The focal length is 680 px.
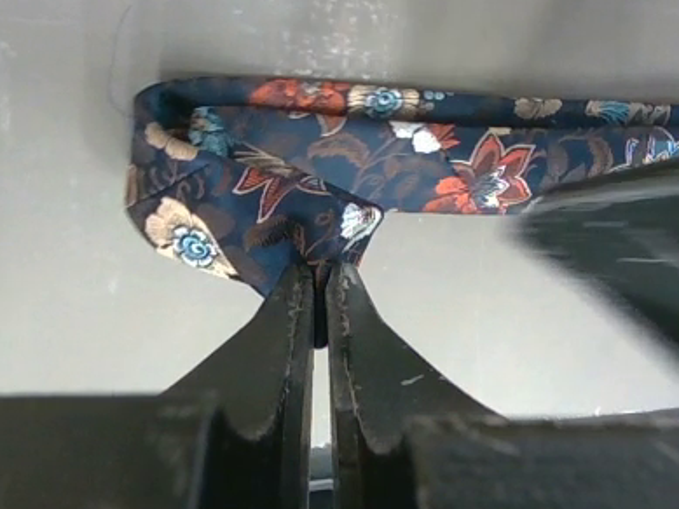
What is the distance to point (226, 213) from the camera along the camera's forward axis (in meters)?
0.150

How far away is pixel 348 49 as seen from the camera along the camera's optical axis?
0.641ft

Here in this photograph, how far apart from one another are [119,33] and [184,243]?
61 millimetres

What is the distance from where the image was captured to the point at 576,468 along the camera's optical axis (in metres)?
0.033

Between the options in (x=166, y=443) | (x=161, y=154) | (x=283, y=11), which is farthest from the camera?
(x=283, y=11)

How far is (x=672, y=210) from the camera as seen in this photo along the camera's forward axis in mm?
163

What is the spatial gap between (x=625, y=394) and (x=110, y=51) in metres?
0.275

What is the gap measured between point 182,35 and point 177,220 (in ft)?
0.181

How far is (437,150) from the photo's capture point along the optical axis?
20.5cm

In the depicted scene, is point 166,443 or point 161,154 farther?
point 161,154

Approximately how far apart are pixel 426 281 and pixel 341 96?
0.084 meters

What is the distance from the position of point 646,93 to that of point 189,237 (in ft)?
0.572

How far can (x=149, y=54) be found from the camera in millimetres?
178

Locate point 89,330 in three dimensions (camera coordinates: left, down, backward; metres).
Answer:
(0.079, 0.024, -0.216)

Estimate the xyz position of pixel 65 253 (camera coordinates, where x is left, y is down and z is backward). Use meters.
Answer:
(0.081, 0.000, -0.200)

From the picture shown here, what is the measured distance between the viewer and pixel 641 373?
0.324 m

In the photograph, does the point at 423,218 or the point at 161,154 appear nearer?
the point at 161,154

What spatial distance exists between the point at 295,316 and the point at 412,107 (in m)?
0.114

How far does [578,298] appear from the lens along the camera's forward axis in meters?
0.284

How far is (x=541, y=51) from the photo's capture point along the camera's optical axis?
217 millimetres

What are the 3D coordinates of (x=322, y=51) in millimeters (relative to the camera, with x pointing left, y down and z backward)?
(5, -59, -193)

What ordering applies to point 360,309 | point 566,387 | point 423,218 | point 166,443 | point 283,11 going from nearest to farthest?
point 166,443 → point 360,309 → point 283,11 → point 423,218 → point 566,387

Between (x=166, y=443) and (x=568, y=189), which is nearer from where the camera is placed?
(x=166, y=443)
